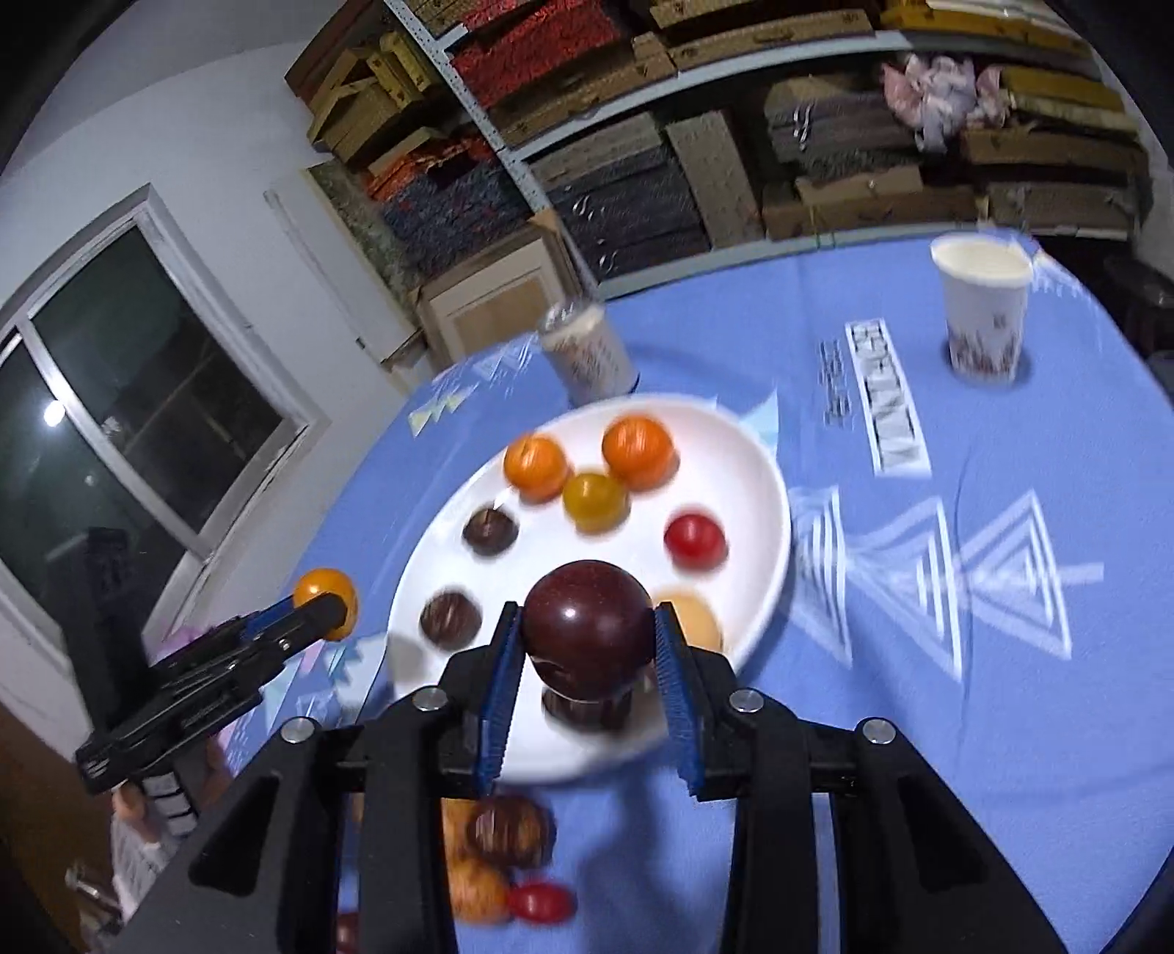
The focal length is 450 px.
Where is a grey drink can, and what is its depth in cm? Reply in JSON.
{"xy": [580, 343], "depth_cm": 35.5}
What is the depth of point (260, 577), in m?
1.092
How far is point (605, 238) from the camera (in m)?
1.202
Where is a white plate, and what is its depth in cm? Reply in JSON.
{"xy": [727, 475], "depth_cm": 25.3}
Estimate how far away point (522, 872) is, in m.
0.163
